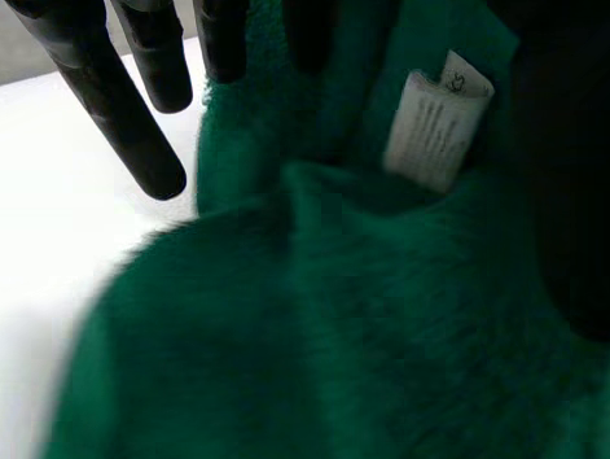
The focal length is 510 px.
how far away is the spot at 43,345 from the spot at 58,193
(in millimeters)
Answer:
Straight line: 136mm.
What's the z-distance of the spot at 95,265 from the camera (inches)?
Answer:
9.6in, roughly.
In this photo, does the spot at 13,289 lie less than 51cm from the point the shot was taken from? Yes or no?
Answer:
yes
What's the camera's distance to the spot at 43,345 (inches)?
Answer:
About 7.8in from the camera.
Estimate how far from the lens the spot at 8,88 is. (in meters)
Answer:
I'd estimate 0.559m.
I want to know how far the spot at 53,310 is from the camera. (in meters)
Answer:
0.216m.
